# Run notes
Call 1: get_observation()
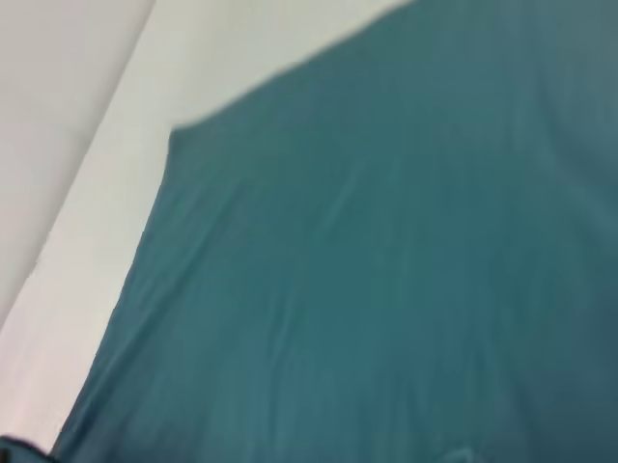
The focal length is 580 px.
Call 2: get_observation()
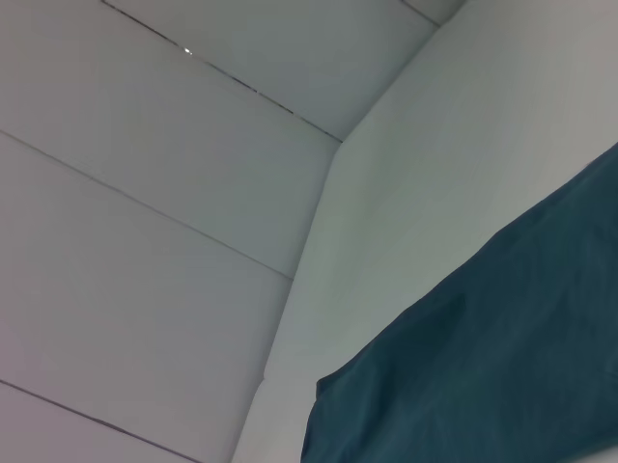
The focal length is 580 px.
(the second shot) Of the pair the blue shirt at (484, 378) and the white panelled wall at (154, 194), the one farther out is the white panelled wall.
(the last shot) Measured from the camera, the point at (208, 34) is 1184 mm away.
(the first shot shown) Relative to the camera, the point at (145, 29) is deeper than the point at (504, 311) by 726 mm.
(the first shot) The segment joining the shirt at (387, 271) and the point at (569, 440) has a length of 156 mm.
